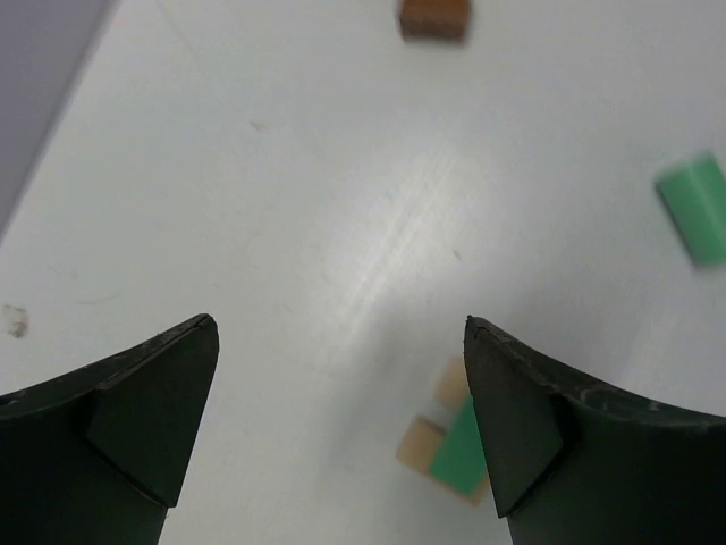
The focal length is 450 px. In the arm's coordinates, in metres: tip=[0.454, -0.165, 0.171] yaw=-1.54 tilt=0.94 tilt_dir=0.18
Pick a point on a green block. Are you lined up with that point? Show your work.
Green block: pixel (692, 187)
Where the gripper would land if lowered vertically: (396, 311)
Error right in the picture ~ 0.172 m
Error up in the picture ~ 0.073 m
Picture right, in the arm's axes = (cos(yaw), sin(yaw)) = (cos(-1.54), sin(-1.54)) = (0.031, -1.000)
Picture up, in the arm's axes = (-sin(yaw), cos(yaw)) = (1.000, 0.031)
Move = error right * picture right + error up * picture up = 0.172 * (0.031, -1.000) + 0.073 * (1.000, 0.031) = (0.078, -0.170) m
Target = tip + move = (0.454, -0.165) + (0.078, -0.170) = (0.532, -0.335) m
Length of the move = sqrt(0.078**2 + (-0.170)**2) = 0.187 m
Lined up (within 0.02 m)? 0.187 >= 0.02, so no
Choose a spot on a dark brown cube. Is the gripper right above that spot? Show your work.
Dark brown cube: pixel (442, 19)
Where the gripper would land if lowered vertically: (396, 311)
Error right in the picture ~ 0.033 m
Error up in the picture ~ 0.190 m
Picture right, in the arm's axes = (cos(yaw), sin(yaw)) = (cos(-1.54), sin(-1.54)) = (0.031, -1.000)
Picture up, in the arm's axes = (-sin(yaw), cos(yaw)) = (1.000, 0.031)
Move = error right * picture right + error up * picture up = 0.033 * (0.031, -1.000) + 0.190 * (1.000, 0.031) = (0.191, -0.027) m
Target = tip + move = (0.454, -0.165) + (0.191, -0.027) = (0.645, -0.192) m
Length of the move = sqrt(0.191**2 + (-0.027)**2) = 0.193 m
Lined up (within 0.02 m)? 0.193 >= 0.02, so no
